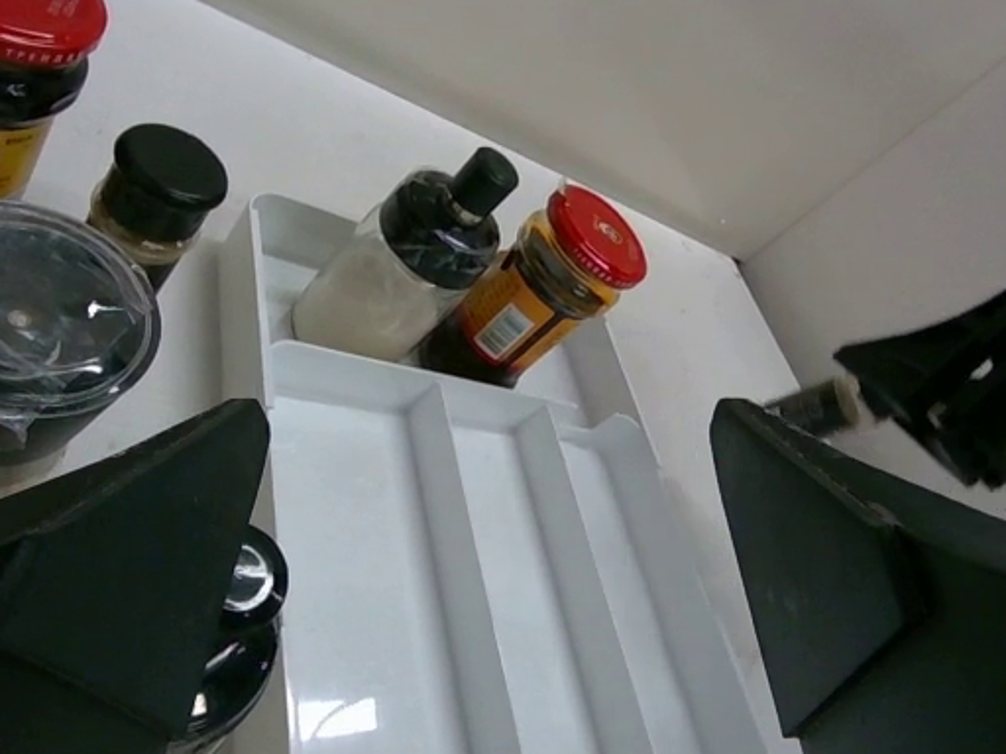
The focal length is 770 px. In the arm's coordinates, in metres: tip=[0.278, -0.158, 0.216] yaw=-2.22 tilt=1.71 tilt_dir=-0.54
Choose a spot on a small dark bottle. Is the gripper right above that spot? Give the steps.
Small dark bottle: pixel (164, 183)
Where the gripper would land: (119, 737)
Offset right in the picture ≈ -0.076 m, after correcting for the viewing angle (in raw pixels, the point is right of the landing spot)
Offset up in the picture ≈ 0.135 m
Picture right, in the arm's axes = (cos(yaw), sin(yaw)) = (cos(-2.22), sin(-2.22)) = (-0.605, -0.797)
Picture up, in the arm's axes = (-sin(yaw), cos(yaw)) = (0.797, -0.605)
Move = offset right × picture right + offset up × picture up = -0.076 × (-0.605, -0.797) + 0.135 × (0.797, -0.605) = (0.154, -0.021) m
Goal = tip + move = (0.278, -0.158) + (0.154, -0.021) = (0.432, -0.179) m
Length of the move = √(0.154² + (-0.021)²) = 0.155 m
Lined up (within 0.02 m)? 0.155 ≥ 0.02, so no
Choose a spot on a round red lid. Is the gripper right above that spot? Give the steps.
Round red lid: pixel (596, 236)
Where the gripper would land: (119, 737)
Offset right in the picture ≈ 0.105 m
Offset up in the picture ≈ 0.226 m
Picture right, in the arm's axes = (cos(yaw), sin(yaw)) = (cos(-2.22), sin(-2.22)) = (-0.605, -0.797)
Picture up, in the arm's axes = (-sin(yaw), cos(yaw)) = (0.797, -0.605)
Move = offset right × picture right + offset up × picture up = 0.105 × (-0.605, -0.797) + 0.226 × (0.797, -0.605) = (0.117, -0.220) m
Goal = tip + move = (0.278, -0.158) + (0.117, -0.220) = (0.395, -0.378) m
Length of the move = √(0.117² + (-0.220)²) = 0.249 m
Lined up (within 0.02 m)? 0.249 ≥ 0.02, so no
